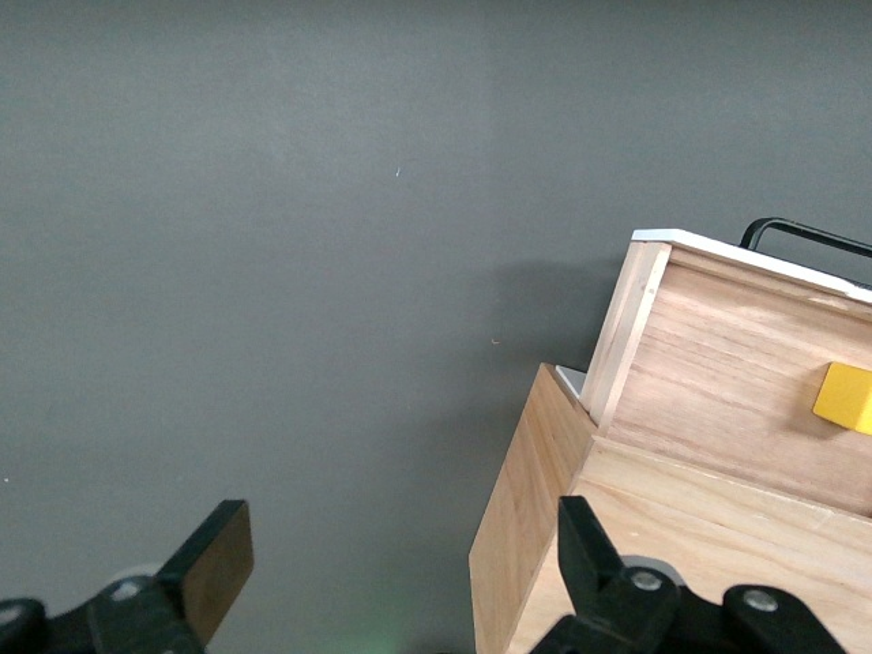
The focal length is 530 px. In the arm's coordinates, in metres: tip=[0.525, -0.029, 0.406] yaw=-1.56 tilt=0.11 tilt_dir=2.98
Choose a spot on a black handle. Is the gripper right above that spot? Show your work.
Black handle: at (795, 228)
Going straight down, the gripper lands at: (437, 316)
Gap right in the image ≈ 0.281 m
Gap up in the image ≈ 0.090 m
Image right, in the arm's axes = (cos(yaw), sin(yaw)) = (cos(-1.56), sin(-1.56)) = (0.011, -1.000)
Image up, in the arm's axes = (-sin(yaw), cos(yaw)) = (1.000, 0.011)
Move = gap right · image right + gap up · image up = 0.281 · (0.011, -1.000) + 0.090 · (1.000, 0.011) = (0.093, -0.280) m
Target = tip + move = (0.525, -0.029) + (0.093, -0.280) = (0.618, -0.309) m
Distance to move = √(0.093² + (-0.280)²) = 0.295 m
Lined up (within 0.02 m)? 0.295 ≥ 0.02, so no
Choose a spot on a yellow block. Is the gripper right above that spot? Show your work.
Yellow block: at (842, 402)
Going straight down, the gripper lands at: (437, 316)
Gap right in the image ≈ 0.331 m
Gap up in the image ≈ -0.050 m
Image right, in the arm's axes = (cos(yaw), sin(yaw)) = (cos(-1.56), sin(-1.56)) = (0.011, -1.000)
Image up, in the arm's axes = (-sin(yaw), cos(yaw)) = (1.000, 0.011)
Move = gap right · image right + gap up · image up = 0.331 · (0.011, -1.000) + (-0.050) · (1.000, 0.011) = (-0.046, -0.332) m
Target = tip + move = (0.525, -0.029) + (-0.046, -0.332) = (0.479, -0.361) m
Distance to move = √((-0.046)² + (-0.332)²) = 0.335 m
Lined up (within 0.02 m)? 0.335 ≥ 0.02, so no
